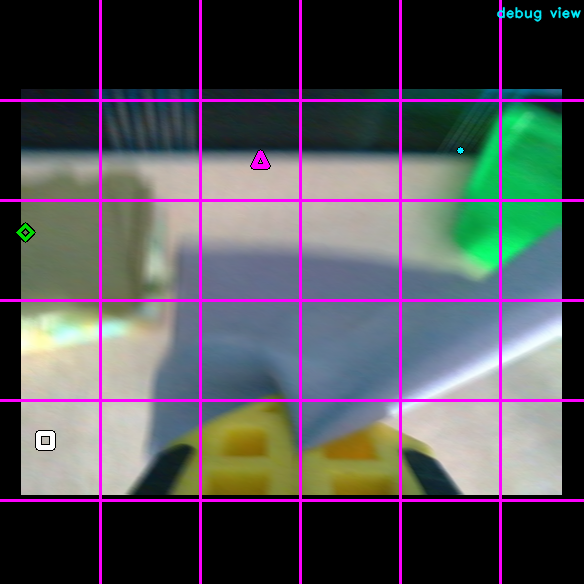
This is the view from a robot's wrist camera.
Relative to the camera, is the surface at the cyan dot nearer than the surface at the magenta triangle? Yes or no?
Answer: No
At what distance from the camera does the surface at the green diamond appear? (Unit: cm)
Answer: ~33.3cm
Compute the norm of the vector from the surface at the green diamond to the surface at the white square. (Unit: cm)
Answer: ~20.6cm
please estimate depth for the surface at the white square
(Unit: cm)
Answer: ~30.2cm
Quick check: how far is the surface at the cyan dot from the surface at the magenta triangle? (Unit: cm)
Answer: ~43.2cm
